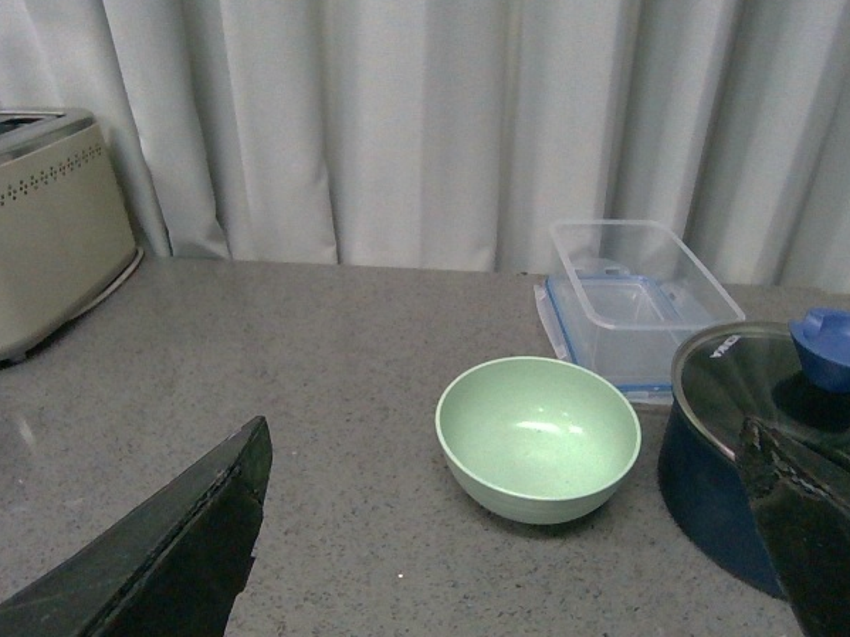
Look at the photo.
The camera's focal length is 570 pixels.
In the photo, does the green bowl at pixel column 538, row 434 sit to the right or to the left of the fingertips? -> right
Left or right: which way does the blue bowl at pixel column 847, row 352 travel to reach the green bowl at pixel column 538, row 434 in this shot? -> left
